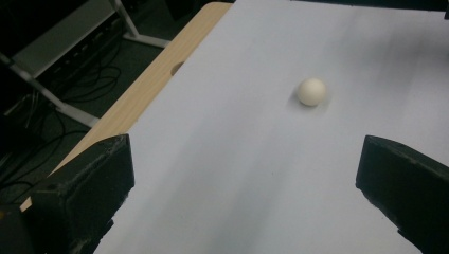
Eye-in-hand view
How wide does the white ball located at x=311, y=91 measure? 39 millimetres
What's the range from the camera to the white ball located at x=311, y=91? 319 millimetres
